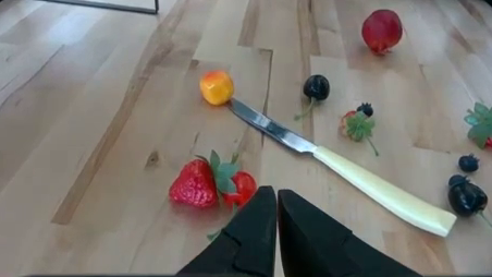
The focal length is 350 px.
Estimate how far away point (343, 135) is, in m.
0.31
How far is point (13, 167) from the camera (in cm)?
25.5
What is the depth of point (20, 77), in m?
0.34
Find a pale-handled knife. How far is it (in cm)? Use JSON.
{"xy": [419, 213], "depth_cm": 24.2}
